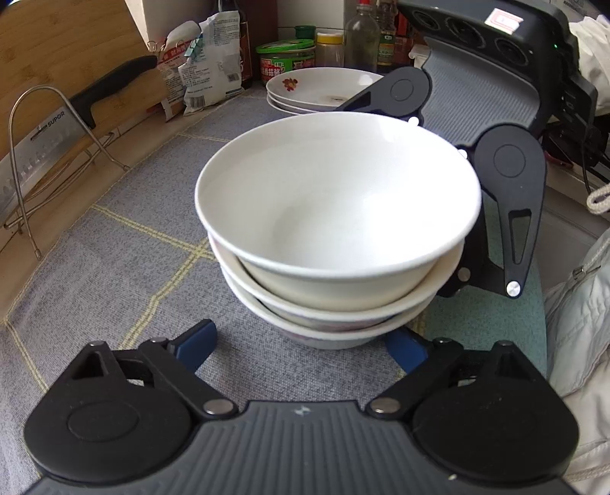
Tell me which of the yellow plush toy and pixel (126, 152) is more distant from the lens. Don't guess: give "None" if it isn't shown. None
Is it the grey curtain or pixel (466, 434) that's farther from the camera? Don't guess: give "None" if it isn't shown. None
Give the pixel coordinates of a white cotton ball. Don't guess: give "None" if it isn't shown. None
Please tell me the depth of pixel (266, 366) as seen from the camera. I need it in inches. 5.5 inches.
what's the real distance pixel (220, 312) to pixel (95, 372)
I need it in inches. ~3.7 inches
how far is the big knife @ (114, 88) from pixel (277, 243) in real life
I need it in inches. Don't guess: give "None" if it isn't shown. That's roughly 11.2 inches.
